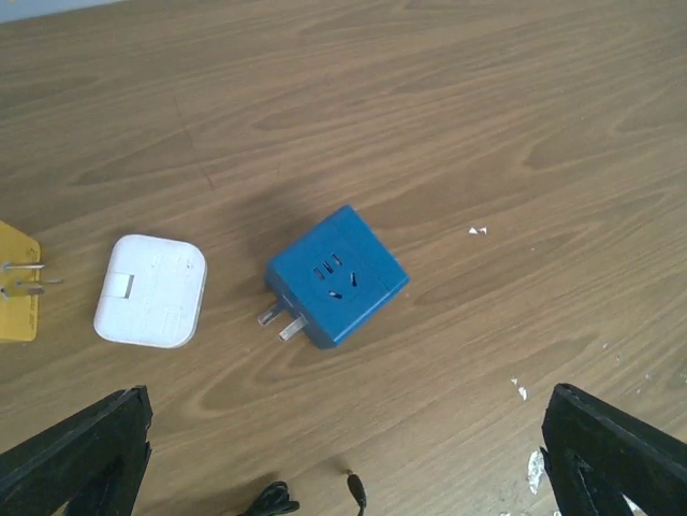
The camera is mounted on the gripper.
I'd like the distance from the camera to pixel 597,79. (in cm) Return JSON. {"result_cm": 39.2}
Distance from pixel 597,79 to pixel 583,498? (in cm) Return JSON. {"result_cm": 42.8}
How long would a straight line from pixel 414,457 to pixel 96,154 be? (in cm) Return JSON. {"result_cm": 29.0}
Estimate how far from the lens pixel 525,22 is. (in cm) Return JSON. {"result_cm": 39.0}
